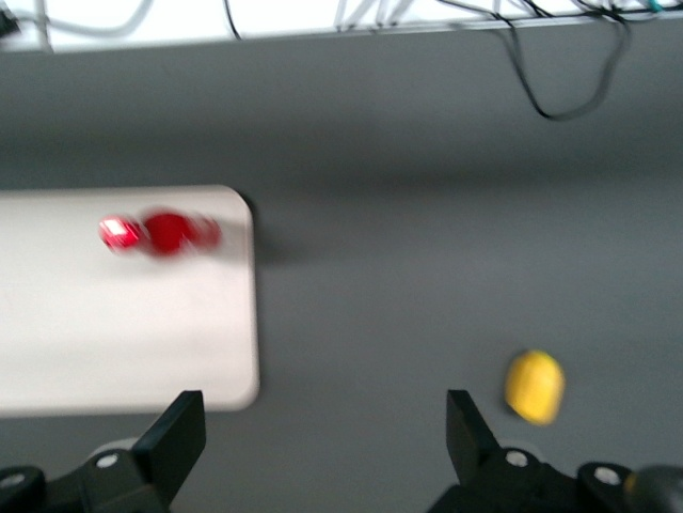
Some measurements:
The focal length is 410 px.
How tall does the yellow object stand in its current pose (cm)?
I'd say 3.7 cm.

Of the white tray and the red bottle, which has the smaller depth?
The red bottle is the nearer one.

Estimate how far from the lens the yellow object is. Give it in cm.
It's roughly 48.1 cm from the lens.

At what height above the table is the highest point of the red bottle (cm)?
Its top is 19.5 cm up.

